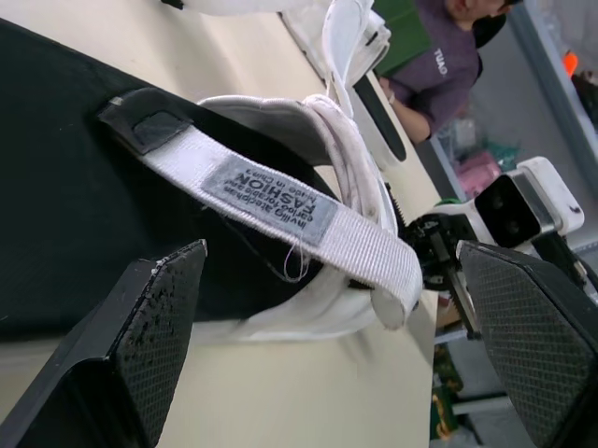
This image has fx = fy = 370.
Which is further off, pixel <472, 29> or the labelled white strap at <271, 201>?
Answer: pixel <472, 29>
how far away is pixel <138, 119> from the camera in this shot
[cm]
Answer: 11.3
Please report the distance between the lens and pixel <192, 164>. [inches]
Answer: 4.4
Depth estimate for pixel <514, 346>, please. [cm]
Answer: 7.7
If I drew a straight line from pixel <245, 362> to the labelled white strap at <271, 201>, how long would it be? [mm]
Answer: 74
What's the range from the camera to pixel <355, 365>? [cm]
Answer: 22.6
